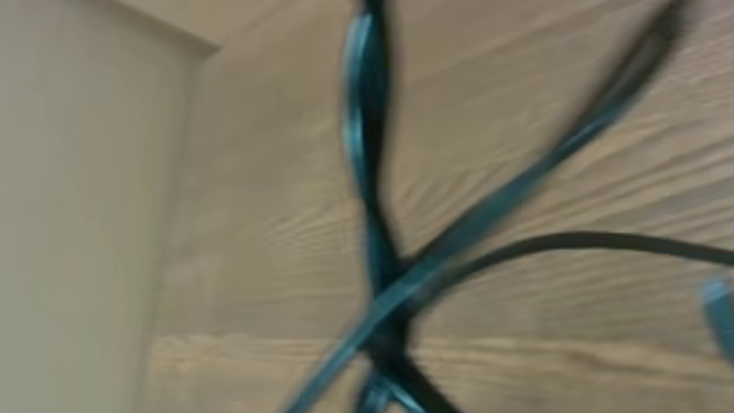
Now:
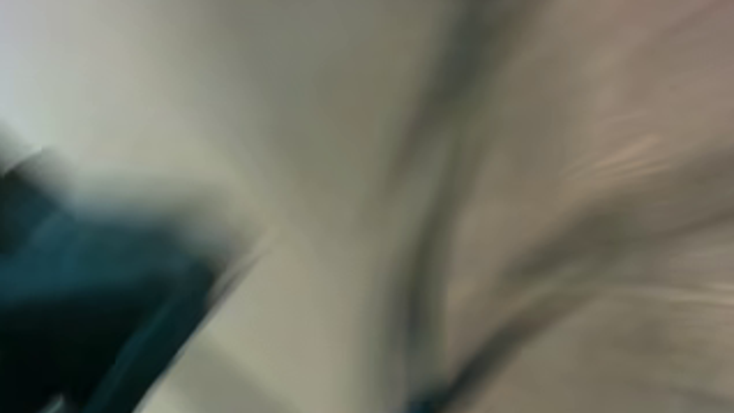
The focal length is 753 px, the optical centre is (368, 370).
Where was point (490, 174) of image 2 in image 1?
[204, 228]
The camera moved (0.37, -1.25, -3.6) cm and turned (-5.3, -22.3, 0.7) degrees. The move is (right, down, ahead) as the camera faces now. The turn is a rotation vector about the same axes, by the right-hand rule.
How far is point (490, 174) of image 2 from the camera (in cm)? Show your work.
Same point in image 1: (204, 228)
Lens distortion: small
Corrected for the turn = (204, 228) rotated by (5.3, 22.3, -0.7) degrees = (499, 155)
Disparity in y = 155 - 174 = -19 px
Pixels from centre = 155 - 370 = -215 px
Depth = (focal length × move down - pixels from centre × move ahead) / disparity = (753 × (-1.25) - (-215) × (-3.6)) / (-19) = (-941.25 - 774) / (-19) = -1715.25 / (-19) = 90.3 cm
